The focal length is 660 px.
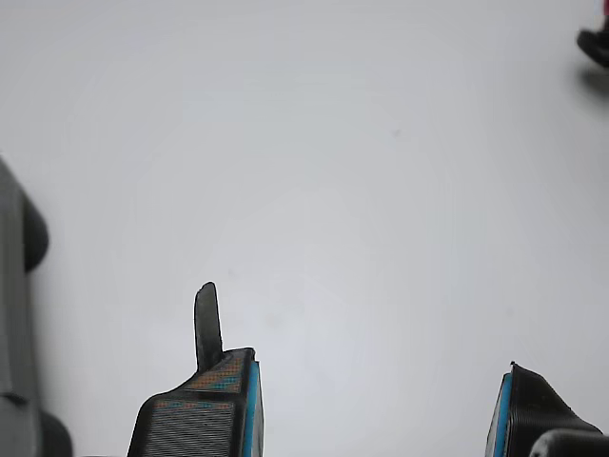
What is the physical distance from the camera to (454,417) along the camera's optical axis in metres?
0.30

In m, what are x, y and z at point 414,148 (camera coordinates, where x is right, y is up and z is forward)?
(0.055, 0.054, 0.363)

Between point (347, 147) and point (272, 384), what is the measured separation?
5.39 inches

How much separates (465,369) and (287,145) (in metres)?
0.15

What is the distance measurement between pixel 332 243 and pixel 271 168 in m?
0.05

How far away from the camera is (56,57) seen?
1.267 feet

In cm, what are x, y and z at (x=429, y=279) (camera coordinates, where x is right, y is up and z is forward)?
(5.8, -1.8, 33.3)

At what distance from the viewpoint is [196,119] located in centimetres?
36.7

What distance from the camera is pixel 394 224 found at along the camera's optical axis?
0.34 meters

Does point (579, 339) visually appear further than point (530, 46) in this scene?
No

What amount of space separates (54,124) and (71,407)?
0.17m

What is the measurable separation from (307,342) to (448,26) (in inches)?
8.94

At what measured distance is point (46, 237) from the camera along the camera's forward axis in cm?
33.4

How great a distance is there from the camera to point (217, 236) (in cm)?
34.0

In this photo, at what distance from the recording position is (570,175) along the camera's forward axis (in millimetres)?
360

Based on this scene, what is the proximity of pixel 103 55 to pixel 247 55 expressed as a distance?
96 millimetres

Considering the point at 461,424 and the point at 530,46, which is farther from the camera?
the point at 530,46

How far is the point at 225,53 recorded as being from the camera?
1.270 ft

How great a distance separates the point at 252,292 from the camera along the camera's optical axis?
12.93 inches

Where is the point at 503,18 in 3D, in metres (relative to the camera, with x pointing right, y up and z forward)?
(0.129, 0.154, 0.408)
